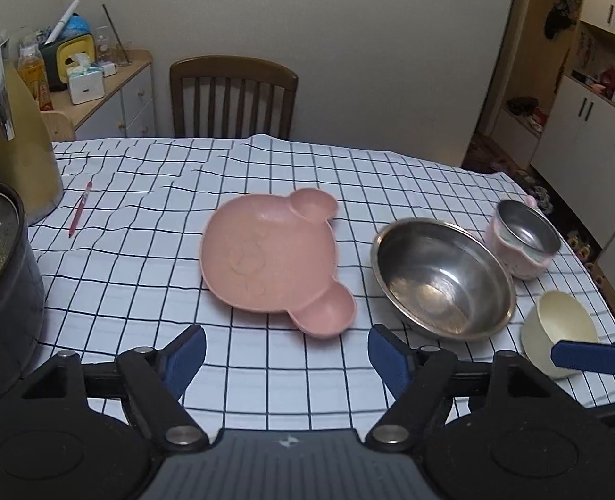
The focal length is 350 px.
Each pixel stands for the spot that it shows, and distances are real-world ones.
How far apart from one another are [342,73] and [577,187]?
183.5 centimetres

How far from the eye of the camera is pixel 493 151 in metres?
2.648

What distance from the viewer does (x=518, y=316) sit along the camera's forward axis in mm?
410

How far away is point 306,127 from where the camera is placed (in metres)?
1.261

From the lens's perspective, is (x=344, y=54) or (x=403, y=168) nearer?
(x=403, y=168)

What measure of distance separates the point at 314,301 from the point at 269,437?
1.024ft

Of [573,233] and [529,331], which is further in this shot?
[573,233]

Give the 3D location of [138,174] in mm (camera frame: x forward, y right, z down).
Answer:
(515, -271, -123)

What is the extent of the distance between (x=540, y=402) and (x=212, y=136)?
4.227 ft

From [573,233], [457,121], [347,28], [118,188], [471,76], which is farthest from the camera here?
[573,233]

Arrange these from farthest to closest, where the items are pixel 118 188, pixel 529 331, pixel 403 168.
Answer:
pixel 403 168
pixel 118 188
pixel 529 331

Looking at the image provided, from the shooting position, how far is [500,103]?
2574 millimetres

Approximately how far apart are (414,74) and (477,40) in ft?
0.980

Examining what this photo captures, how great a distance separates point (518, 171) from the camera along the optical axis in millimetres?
2300

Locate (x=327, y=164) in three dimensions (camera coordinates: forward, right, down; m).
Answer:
(0.613, 0.035, -0.151)

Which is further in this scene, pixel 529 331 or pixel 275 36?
pixel 275 36

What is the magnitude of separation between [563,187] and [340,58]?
6.207 feet

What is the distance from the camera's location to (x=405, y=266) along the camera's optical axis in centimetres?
43.8

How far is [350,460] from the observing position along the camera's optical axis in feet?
0.174

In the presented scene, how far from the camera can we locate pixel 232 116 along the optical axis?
1174mm

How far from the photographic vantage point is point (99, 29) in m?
0.806

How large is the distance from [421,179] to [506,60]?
2719 mm

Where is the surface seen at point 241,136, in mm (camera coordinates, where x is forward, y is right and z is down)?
(1201, -232, -407)
